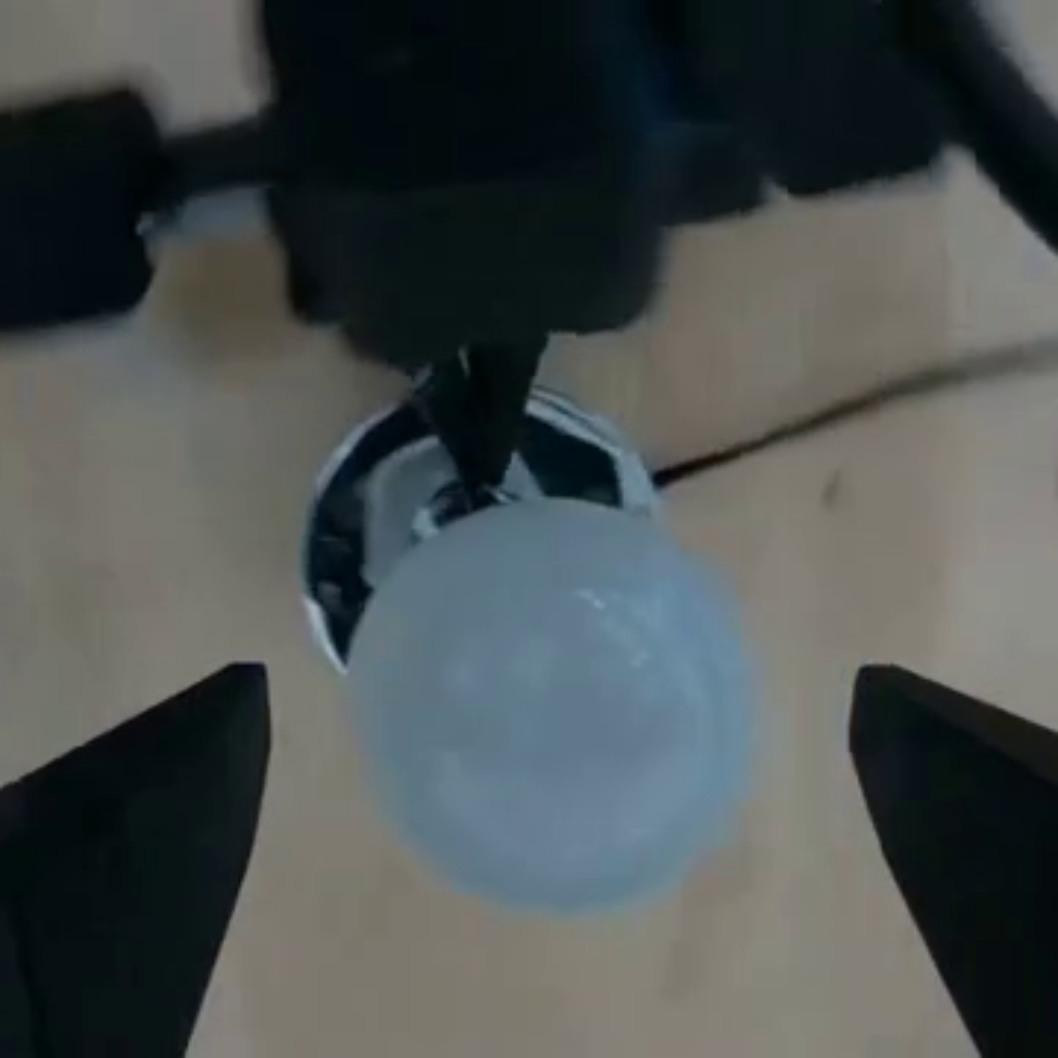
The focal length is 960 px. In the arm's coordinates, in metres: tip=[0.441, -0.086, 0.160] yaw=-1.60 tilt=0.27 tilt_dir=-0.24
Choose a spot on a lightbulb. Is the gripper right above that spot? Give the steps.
Lightbulb: at (551, 700)
Spot straight below the gripper: (538, 662)
Error right in the picture ≈ 0.002 m
Error up in the picture ≈ -0.005 m
Picture right, in the arm's axes = (cos(yaw), sin(yaw)) = (cos(-1.60), sin(-1.60)) = (-0.029, -1.000)
Picture up, in the arm's axes = (-sin(yaw), cos(yaw)) = (1.000, -0.029)
Move = error right · picture right + error up · picture up = 0.002 · (-0.029, -1.000) + (-0.005) · (1.000, -0.029) = (-0.005, -0.002) m
Goal = tip + move = (0.441, -0.086) + (-0.005, -0.002) = (0.436, -0.088) m
Length of the move = √((-0.005)² + (-0.002)²) = 0.005 m
Lined up (within 0.02 m)? 0.005 < 0.02, so yes
